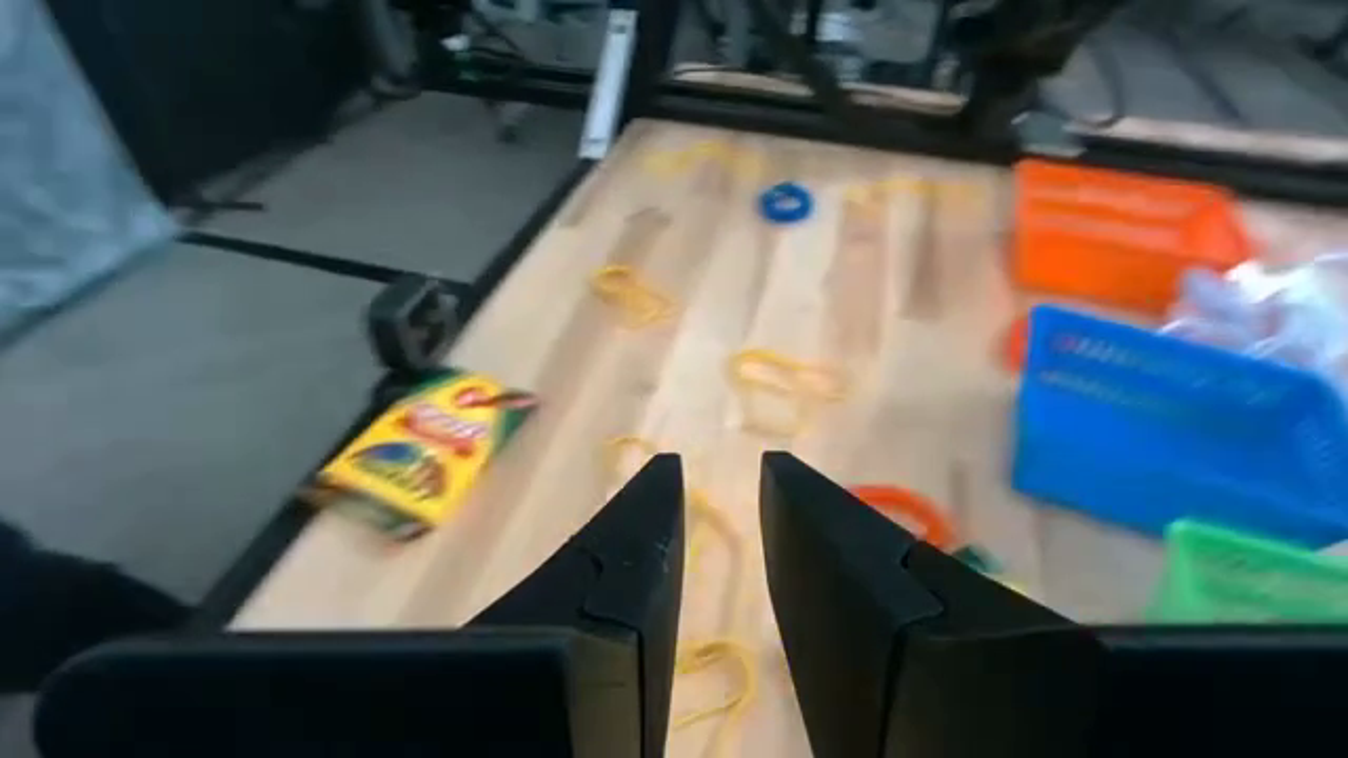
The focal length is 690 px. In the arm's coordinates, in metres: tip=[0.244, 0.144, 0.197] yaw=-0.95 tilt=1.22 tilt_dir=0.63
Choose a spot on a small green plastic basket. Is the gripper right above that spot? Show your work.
Small green plastic basket: at (1243, 577)
Spot straight below the gripper: below the image
Offset right in the image ≈ 0.234 m
Offset up in the image ≈ 0.097 m
Image right, in the arm's axes = (cos(yaw), sin(yaw)) = (cos(-0.95), sin(-0.95)) = (0.582, -0.813)
Image up, in the arm's axes = (-sin(yaw), cos(yaw)) = (0.813, 0.582)
Move = offset right * image right + offset up * image up = 0.234 * (0.582, -0.813) + 0.097 * (0.813, 0.582) = (0.215, -0.134) m
Goal = tip + move = (0.244, 0.144) + (0.215, -0.134) = (0.459, 0.010) m
Distance to move = sqrt(0.215^2 + (-0.134)^2) = 0.253 m
Lined up (within 0.02 m)? 0.253 >= 0.02, so no
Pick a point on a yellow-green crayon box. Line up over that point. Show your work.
Yellow-green crayon box: at (394, 481)
Spot straight below the gripper: below the image
Offset right in the image ≈ -0.159 m
Offset up in the image ≈ 0.166 m
Image right, in the arm's axes = (cos(yaw), sin(yaw)) = (cos(-0.95), sin(-0.95)) = (0.582, -0.813)
Image up, in the arm's axes = (-sin(yaw), cos(yaw)) = (0.813, 0.582)
Move = offset right * image right + offset up * image up = -0.159 * (0.582, -0.813) + 0.166 * (0.813, 0.582) = (0.042, 0.226) m
Goal = tip + move = (0.244, 0.144) + (0.042, 0.226) = (0.286, 0.370) m
Distance to move = sqrt(0.042^2 + 0.226^2) = 0.230 m
Lined up to begin with (within 0.02 m)? 0.230 >= 0.02, so no
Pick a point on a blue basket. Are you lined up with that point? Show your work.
Blue basket: at (1172, 430)
Spot straight below the gripper: below the image
Offset right in the image ≈ 0.285 m
Offset up in the image ≈ 0.218 m
Image right, in the arm's axes = (cos(yaw), sin(yaw)) = (cos(-0.95), sin(-0.95)) = (0.582, -0.813)
Image up, in the arm's axes = (-sin(yaw), cos(yaw)) = (0.813, 0.582)
Move = offset right * image right + offset up * image up = 0.285 * (0.582, -0.813) + 0.218 * (0.813, 0.582) = (0.343, -0.105) m
Goal = tip + move = (0.244, 0.144) + (0.343, -0.105) = (0.587, 0.039) m
Distance to move = sqrt(0.343^2 + (-0.105)^2) = 0.359 m
Lined up (within 0.02 m)? 0.359 >= 0.02, so no
